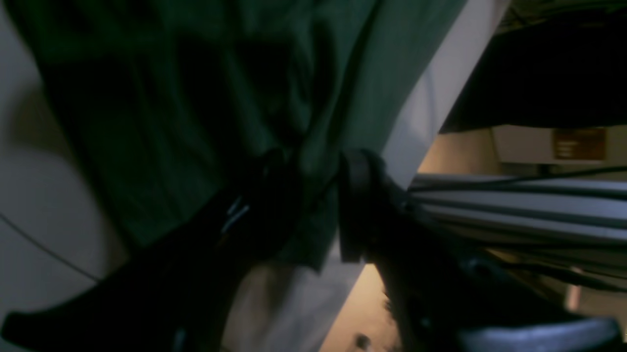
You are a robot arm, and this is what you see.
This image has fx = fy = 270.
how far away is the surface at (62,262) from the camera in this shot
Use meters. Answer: 0.094m
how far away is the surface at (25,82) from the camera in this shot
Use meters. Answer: 0.082m
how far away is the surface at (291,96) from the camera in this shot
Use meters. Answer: 0.137m
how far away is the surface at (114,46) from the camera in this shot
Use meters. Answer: 0.094m
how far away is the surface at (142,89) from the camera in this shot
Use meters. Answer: 0.102m
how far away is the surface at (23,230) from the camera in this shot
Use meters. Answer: 0.086m
